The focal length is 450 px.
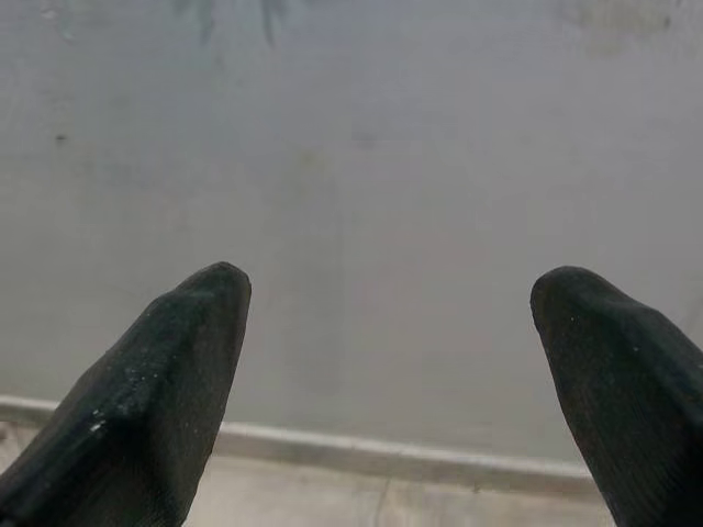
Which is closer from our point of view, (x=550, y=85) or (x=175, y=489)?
(x=175, y=489)

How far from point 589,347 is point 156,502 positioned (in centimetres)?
7.5

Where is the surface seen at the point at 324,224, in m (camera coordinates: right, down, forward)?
(-0.034, -0.047, 0.610)

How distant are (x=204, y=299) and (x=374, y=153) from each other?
491mm

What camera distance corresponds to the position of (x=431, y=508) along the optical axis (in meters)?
0.85

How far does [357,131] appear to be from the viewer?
0.53 m

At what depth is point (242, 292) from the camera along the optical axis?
97 mm

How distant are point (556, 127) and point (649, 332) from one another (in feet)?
1.62

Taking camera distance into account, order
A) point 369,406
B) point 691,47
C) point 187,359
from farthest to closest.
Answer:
point 369,406
point 691,47
point 187,359

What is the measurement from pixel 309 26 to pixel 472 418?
0.68m

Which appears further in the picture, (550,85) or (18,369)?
(18,369)

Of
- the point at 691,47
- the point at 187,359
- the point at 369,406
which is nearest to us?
the point at 187,359

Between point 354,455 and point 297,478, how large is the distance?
0.13 meters

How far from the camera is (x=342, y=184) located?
576 mm

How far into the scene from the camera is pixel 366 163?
0.55 m

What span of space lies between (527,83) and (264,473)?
83.8 cm

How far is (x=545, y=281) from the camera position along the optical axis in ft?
0.32

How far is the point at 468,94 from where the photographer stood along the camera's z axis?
49.1 centimetres

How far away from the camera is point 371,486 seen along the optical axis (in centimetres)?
88.1

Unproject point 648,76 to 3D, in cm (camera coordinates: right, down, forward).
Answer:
(31.2, -19.0, 45.8)

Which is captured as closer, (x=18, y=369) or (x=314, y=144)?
(x=314, y=144)

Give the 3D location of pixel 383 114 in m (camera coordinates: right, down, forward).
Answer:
(0.041, -0.168, 0.518)

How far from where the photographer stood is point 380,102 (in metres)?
0.51
